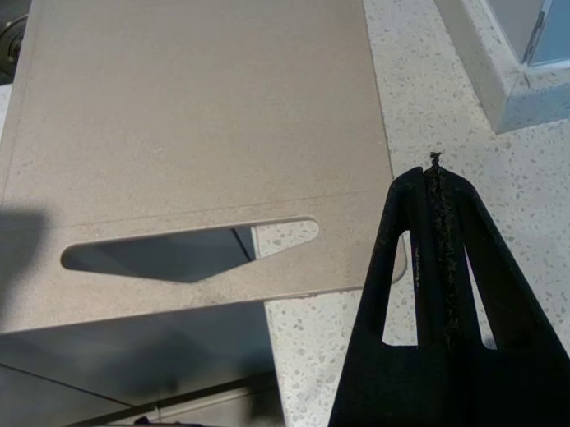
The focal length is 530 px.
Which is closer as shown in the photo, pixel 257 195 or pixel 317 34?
pixel 257 195

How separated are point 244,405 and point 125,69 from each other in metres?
0.907

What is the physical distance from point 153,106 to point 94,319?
146 millimetres

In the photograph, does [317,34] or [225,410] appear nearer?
[317,34]

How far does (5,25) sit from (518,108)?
0.690 meters

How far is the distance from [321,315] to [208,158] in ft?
0.413

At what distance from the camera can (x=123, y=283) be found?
32.8 cm

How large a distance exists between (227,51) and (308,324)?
0.209 m

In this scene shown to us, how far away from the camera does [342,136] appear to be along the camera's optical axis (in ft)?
1.144

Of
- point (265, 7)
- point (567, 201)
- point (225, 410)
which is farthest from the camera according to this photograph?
point (225, 410)

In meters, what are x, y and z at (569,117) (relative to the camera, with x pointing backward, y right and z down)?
(-0.335, 0.194, -0.066)

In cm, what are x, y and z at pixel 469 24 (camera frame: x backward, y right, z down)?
(-33.3, 12.1, -12.5)

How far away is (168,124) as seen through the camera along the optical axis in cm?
37.2

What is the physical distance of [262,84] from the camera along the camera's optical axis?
0.377 metres

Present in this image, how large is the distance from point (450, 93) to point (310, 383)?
0.213m

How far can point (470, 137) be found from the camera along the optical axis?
1.111 feet

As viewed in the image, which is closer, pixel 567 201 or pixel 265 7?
pixel 567 201

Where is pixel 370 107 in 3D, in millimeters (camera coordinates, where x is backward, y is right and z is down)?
(-356, 58, -72)

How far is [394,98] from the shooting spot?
1.182 ft

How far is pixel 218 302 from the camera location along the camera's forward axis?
31.2cm

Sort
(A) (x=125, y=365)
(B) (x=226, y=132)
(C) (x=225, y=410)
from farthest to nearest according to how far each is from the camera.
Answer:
(C) (x=225, y=410) > (A) (x=125, y=365) > (B) (x=226, y=132)

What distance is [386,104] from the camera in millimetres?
359

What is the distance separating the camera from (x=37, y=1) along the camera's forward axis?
0.443 meters
